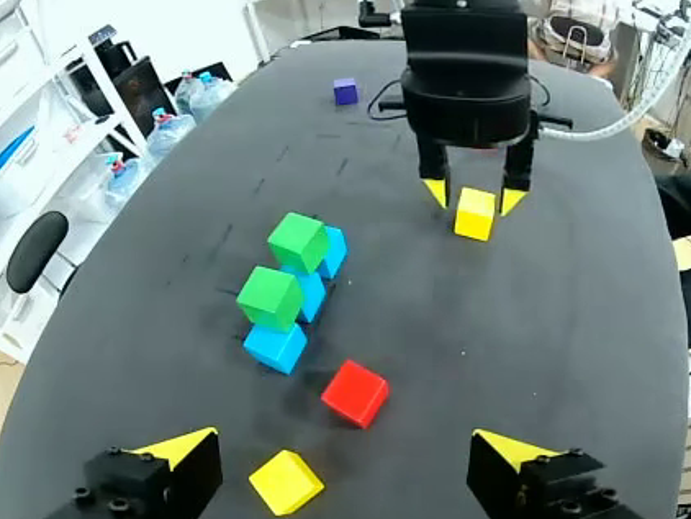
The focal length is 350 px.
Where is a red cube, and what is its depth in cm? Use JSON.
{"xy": [356, 393], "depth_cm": 20.4}
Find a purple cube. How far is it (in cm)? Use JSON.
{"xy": [344, 92], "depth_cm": 40.7}
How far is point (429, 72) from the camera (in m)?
0.145
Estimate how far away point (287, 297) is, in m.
0.216
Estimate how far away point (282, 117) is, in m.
0.435
